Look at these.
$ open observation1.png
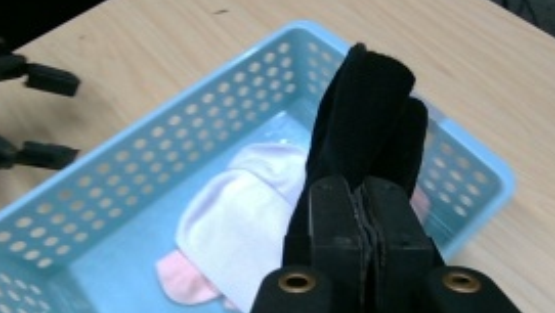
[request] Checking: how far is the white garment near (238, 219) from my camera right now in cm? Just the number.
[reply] 34.0
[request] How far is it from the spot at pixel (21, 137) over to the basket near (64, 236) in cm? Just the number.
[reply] 15.1
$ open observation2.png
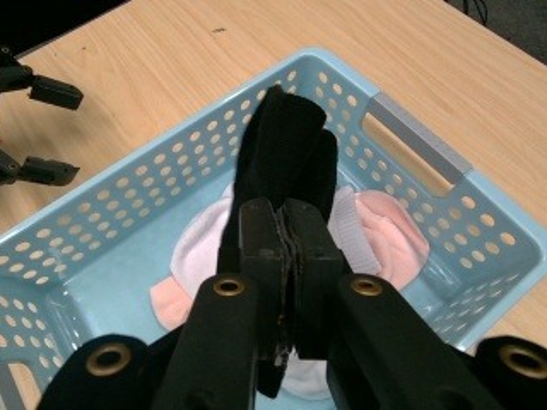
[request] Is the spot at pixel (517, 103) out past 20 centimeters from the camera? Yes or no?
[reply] Yes
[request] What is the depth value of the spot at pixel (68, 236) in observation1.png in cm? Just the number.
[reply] 33.4
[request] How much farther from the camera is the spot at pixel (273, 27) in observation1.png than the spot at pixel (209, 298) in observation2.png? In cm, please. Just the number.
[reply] 41.1
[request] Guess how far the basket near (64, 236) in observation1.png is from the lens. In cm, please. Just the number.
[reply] 33.2
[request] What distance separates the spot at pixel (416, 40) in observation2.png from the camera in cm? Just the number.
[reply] 39.9
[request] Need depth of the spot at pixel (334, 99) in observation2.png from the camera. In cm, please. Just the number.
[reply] 29.1
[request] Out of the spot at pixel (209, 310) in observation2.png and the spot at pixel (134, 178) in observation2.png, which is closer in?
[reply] spot at pixel (209, 310) in observation2.png
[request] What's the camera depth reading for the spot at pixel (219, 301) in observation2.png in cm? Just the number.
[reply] 6.7
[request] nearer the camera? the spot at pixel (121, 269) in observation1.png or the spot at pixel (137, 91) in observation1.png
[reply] spot at pixel (121, 269) in observation1.png
